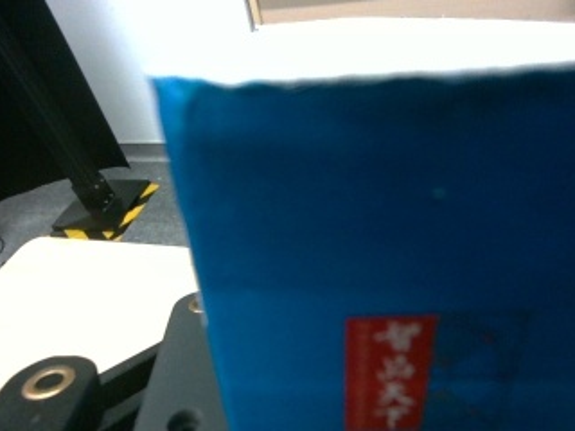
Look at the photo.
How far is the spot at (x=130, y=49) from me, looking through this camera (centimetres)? 145.4 centimetres.
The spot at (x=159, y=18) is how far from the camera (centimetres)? 137.4 centimetres.
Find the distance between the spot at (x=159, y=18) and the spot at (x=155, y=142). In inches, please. 21.0 inches.
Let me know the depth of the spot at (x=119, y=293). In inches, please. 18.4 inches.
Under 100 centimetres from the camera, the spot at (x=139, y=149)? No.
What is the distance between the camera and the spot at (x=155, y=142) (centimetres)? 173.7 centimetres.
